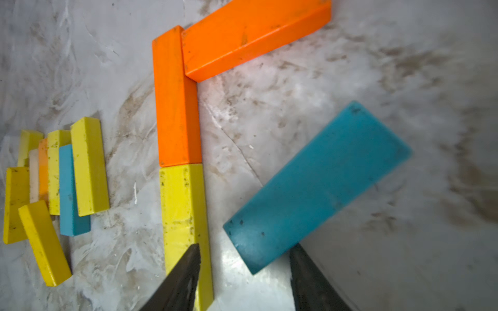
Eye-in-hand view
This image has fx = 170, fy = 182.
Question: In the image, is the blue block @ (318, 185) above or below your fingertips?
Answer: Above

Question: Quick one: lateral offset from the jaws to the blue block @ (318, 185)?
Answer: 3.2 centimeters right

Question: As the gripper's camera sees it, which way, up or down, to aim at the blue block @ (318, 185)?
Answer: Up

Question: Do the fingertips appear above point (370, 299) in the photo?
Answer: Yes

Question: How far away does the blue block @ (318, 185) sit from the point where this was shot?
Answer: Approx. 7.9 centimeters

